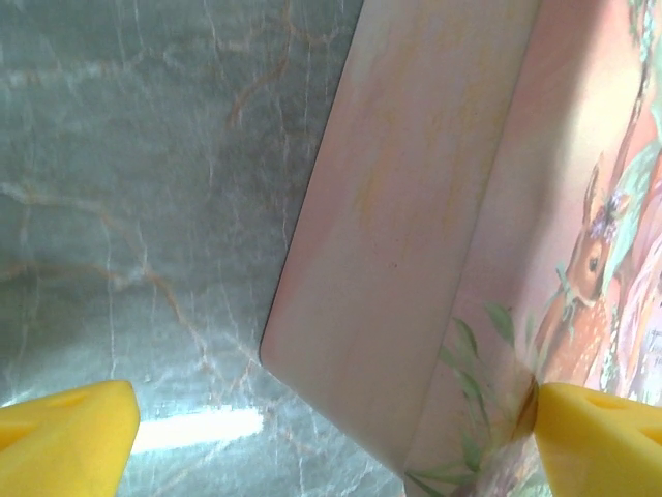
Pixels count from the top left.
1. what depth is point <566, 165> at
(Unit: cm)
8.0 centimetres
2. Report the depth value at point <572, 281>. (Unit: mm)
90 millimetres
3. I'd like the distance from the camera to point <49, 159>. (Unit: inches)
3.8 inches
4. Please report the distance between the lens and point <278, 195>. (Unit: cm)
13.8 centimetres
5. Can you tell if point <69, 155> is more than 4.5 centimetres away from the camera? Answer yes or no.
Yes
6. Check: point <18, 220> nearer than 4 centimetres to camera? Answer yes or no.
No
